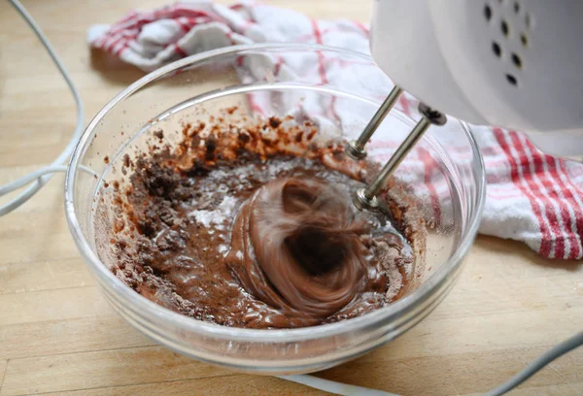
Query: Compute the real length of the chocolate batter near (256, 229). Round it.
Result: 19 cm
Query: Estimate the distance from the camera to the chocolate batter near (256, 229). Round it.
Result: 53 cm
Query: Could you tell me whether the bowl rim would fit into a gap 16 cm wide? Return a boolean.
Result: false
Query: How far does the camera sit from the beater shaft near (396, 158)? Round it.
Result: 49 cm
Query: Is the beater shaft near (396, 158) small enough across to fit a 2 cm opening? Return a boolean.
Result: true
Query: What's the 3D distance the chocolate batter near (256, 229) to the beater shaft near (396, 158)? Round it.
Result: 10 cm
